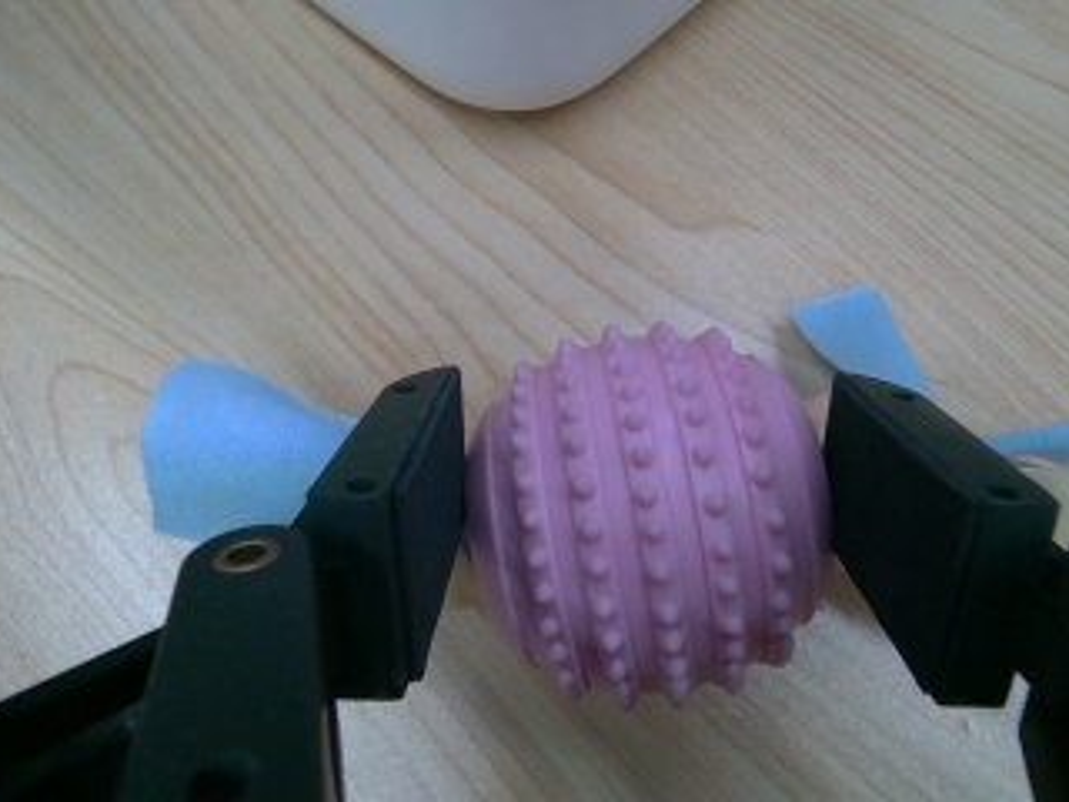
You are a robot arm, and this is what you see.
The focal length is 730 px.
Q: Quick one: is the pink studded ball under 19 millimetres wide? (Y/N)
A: N
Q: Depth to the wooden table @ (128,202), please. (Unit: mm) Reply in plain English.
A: Roughly 162 millimetres from the viewpoint.
